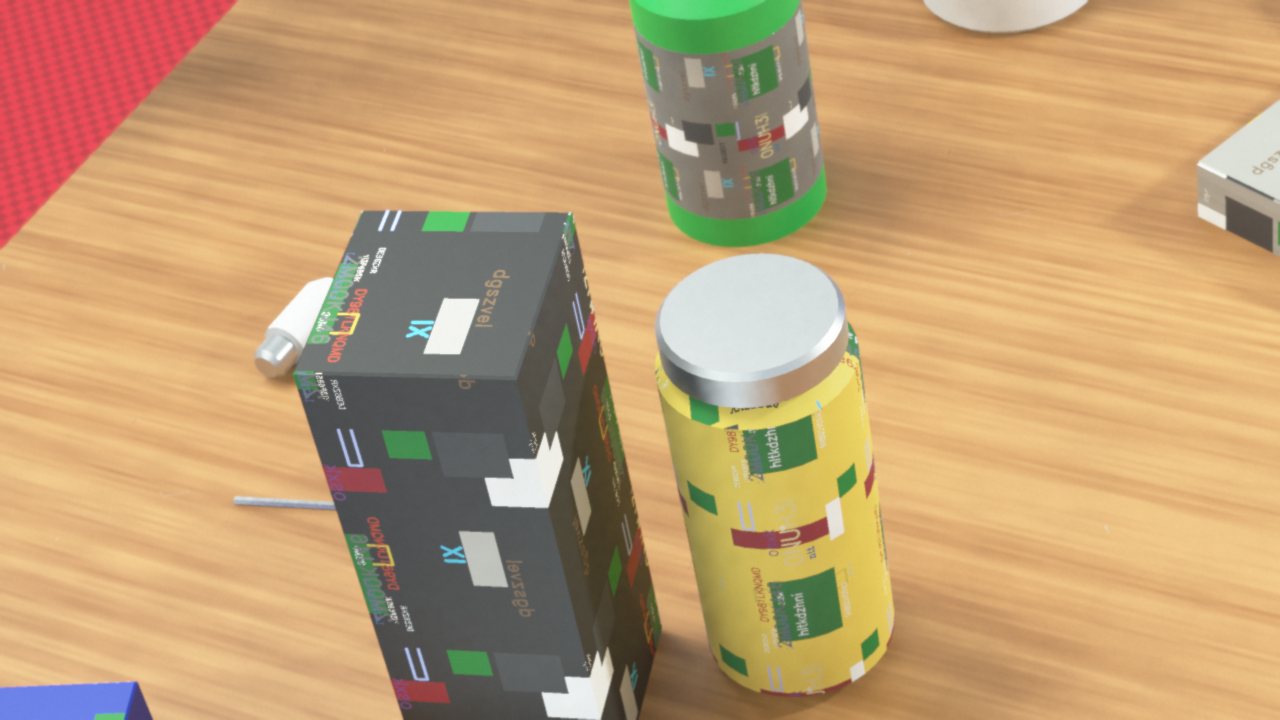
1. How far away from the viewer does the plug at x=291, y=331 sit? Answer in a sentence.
It's roughly 1.099 m from the lens.
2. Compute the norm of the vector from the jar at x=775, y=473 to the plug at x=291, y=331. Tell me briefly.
Around 0.305 m.
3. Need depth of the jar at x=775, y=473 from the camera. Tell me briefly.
0.861 m from the camera.
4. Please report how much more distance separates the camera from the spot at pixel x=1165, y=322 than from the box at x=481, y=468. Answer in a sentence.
It's 0.231 m deeper.
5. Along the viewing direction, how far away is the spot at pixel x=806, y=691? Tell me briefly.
0.930 m or so.
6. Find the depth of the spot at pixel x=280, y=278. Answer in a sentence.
The depth is 1.156 m.
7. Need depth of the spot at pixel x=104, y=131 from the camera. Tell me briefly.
Roughly 2.518 m.
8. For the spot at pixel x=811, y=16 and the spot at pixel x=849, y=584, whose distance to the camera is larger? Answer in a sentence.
That would be the spot at pixel x=811, y=16.
